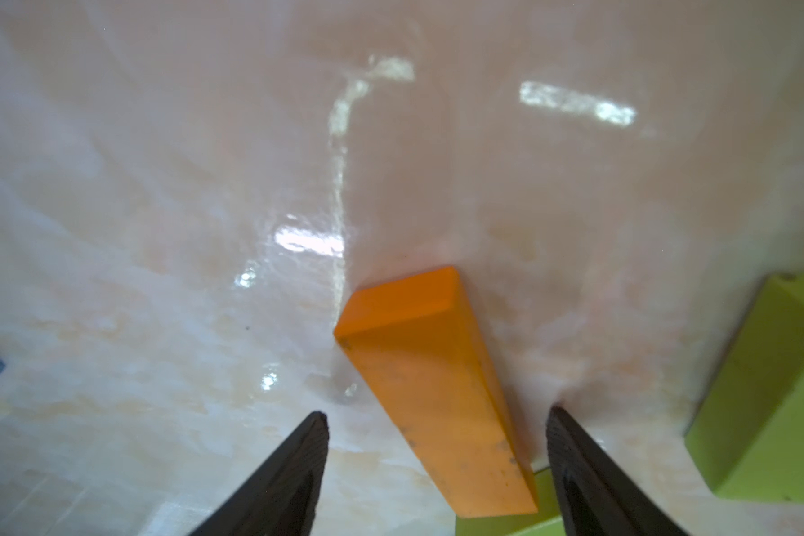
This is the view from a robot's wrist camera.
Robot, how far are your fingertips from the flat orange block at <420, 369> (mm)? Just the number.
39
